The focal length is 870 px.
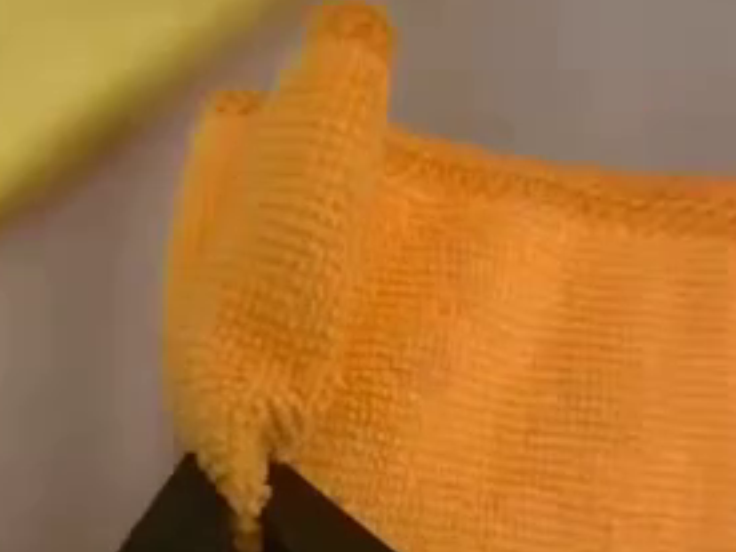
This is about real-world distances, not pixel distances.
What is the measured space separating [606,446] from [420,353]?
0.031m

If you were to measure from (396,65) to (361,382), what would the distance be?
6.4 centimetres

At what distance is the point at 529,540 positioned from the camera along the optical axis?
0.132 m

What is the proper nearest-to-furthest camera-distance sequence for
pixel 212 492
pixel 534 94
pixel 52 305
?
pixel 212 492 < pixel 52 305 < pixel 534 94

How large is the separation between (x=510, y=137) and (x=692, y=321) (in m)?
0.043

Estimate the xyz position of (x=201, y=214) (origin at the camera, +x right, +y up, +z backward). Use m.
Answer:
(-0.023, 0.009, -0.121)

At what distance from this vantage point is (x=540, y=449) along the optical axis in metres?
0.138

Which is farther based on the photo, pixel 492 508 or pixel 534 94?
pixel 534 94

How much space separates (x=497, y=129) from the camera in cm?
16.6

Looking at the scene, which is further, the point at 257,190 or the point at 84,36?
the point at 84,36

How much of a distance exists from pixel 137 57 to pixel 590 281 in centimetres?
8.4

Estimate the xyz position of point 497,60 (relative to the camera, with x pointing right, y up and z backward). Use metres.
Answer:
(0.022, 0.039, -0.170)

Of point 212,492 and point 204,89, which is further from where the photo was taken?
point 204,89

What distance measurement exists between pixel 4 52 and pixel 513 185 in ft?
0.293

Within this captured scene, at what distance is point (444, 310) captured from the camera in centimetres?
14.0

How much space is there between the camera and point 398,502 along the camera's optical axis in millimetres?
127

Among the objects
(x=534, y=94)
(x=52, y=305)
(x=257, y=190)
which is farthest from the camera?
(x=534, y=94)

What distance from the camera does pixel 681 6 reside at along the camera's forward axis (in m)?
0.181

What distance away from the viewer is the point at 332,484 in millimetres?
123

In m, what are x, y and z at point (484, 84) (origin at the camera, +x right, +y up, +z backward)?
(0.020, 0.034, -0.168)

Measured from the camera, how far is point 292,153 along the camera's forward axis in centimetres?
11.5

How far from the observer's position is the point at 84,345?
137 millimetres

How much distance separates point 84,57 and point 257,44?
0.032 metres
